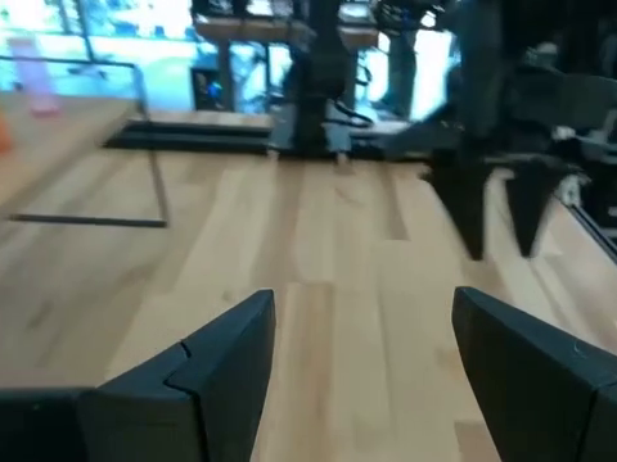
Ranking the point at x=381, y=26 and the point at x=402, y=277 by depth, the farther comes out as the point at x=381, y=26.
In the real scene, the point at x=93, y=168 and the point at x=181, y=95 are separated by 2.83 m, point to point.
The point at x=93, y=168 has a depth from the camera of 0.62 m.
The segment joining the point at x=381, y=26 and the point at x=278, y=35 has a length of 0.56 m.
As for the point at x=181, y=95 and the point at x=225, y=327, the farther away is the point at x=181, y=95.
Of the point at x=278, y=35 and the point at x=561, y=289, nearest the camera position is the point at x=561, y=289.
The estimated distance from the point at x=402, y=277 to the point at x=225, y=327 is 0.37 m.
